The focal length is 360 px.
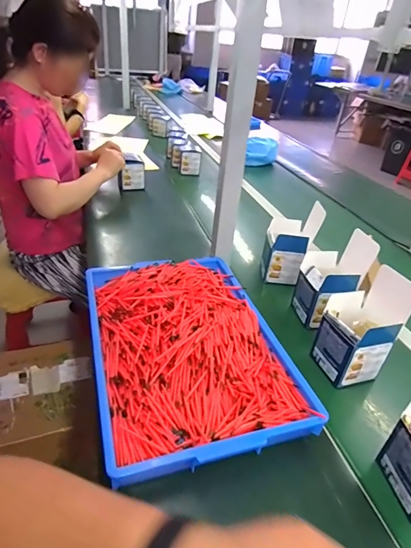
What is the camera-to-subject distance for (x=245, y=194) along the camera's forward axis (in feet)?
4.247

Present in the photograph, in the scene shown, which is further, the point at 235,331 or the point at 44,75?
the point at 44,75

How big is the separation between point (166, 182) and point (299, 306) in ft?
2.790

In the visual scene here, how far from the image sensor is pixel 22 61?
41.20 inches

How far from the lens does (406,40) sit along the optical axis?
66.3 centimetres

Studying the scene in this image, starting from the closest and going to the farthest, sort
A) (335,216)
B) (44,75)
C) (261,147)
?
(44,75) < (335,216) < (261,147)

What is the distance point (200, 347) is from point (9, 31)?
1.026 m

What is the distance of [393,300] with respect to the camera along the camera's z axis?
1.827 ft

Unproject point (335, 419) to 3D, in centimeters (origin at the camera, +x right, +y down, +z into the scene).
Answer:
(22.0, 24.6, 60.7)

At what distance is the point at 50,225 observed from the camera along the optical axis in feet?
3.703

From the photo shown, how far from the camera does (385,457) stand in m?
0.465

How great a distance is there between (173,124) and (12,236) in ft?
3.928

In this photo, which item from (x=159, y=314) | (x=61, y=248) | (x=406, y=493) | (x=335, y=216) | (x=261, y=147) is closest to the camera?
(x=406, y=493)

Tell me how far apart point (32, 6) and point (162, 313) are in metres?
0.948

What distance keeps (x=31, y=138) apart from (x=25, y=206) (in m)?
0.248

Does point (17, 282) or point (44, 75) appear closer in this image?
point (44, 75)

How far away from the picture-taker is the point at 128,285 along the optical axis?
0.664 meters

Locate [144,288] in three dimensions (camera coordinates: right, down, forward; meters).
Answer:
(-0.107, 0.026, 0.634)

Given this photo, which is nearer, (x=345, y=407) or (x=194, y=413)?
(x=194, y=413)

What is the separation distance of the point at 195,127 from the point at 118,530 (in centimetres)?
213.5

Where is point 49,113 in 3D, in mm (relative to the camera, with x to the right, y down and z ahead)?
(-473, -488, 1090)

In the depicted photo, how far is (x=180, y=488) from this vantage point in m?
0.464

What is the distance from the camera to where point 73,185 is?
3.221 ft
